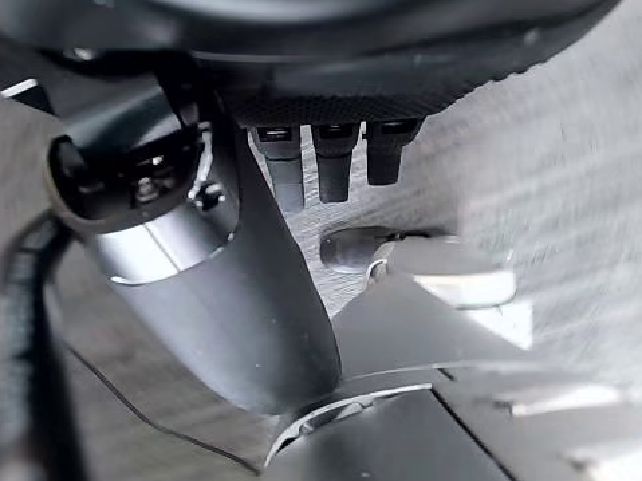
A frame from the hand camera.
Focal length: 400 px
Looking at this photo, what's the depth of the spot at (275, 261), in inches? Its depth is about 3.1in.
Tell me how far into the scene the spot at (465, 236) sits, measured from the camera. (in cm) It's roughly 56.8cm from the lens.
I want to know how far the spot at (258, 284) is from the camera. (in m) It's about 0.078m away.
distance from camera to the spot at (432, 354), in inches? Its depth is about 6.4in.
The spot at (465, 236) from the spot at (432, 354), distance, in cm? ~43.5cm
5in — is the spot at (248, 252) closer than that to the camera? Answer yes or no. Yes
